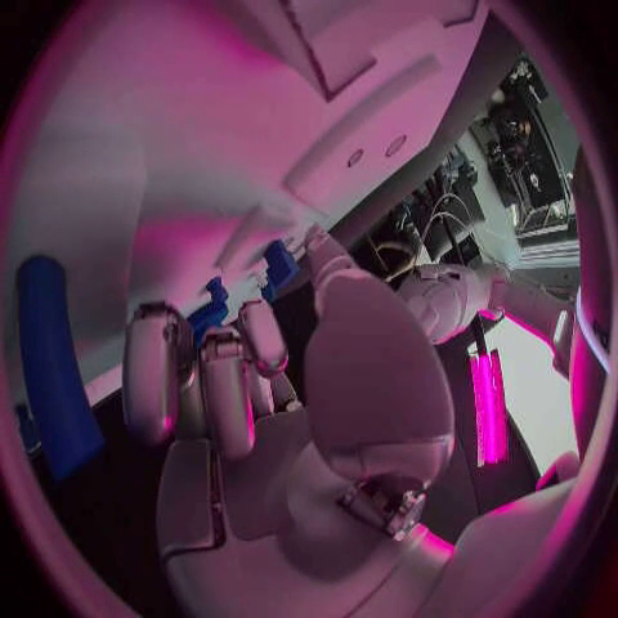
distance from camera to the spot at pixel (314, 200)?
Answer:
0.118 m
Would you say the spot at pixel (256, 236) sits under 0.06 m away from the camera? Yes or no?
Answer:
no
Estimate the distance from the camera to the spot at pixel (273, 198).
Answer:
0.095 m
